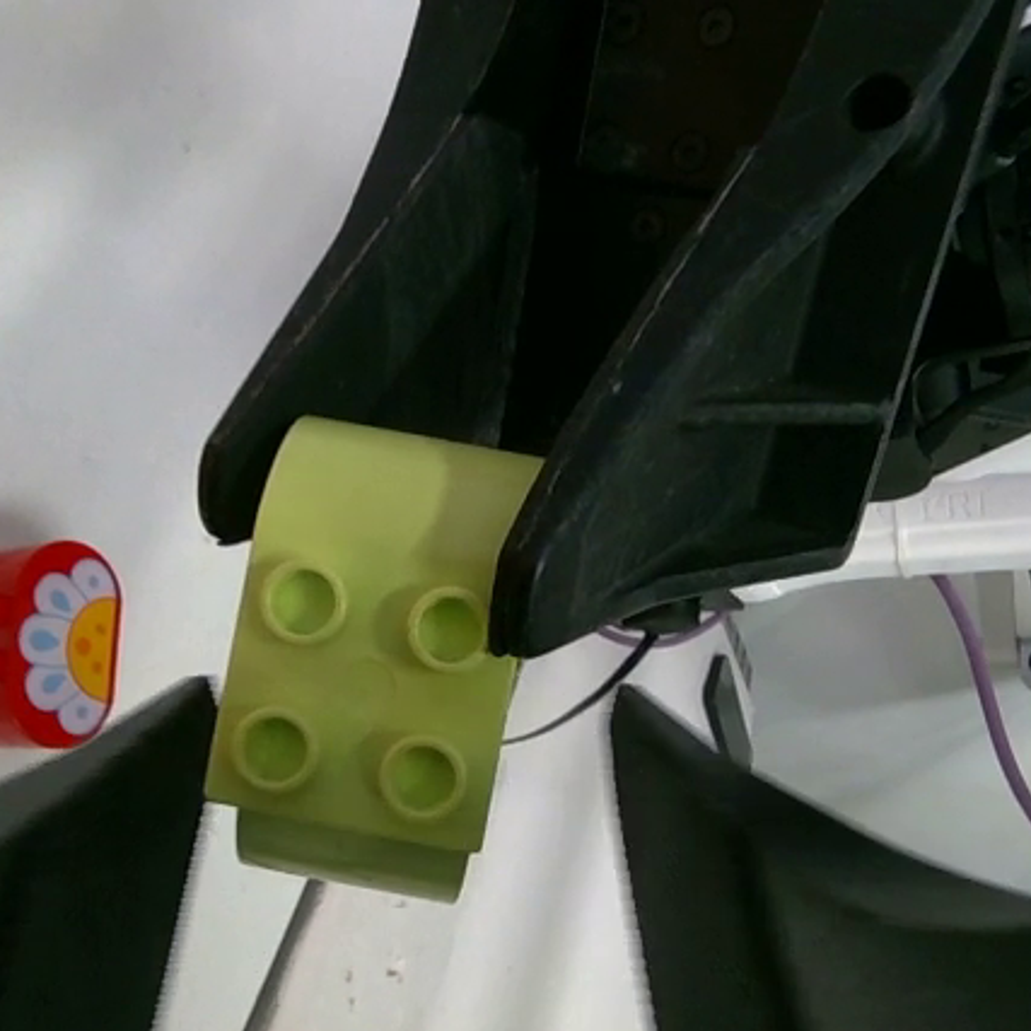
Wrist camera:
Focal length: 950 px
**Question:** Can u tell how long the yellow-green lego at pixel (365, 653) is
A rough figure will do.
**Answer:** It measures roughly 5 cm.

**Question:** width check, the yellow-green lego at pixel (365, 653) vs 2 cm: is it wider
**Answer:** Yes.

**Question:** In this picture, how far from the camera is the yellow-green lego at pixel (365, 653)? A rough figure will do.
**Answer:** 10 cm or so.

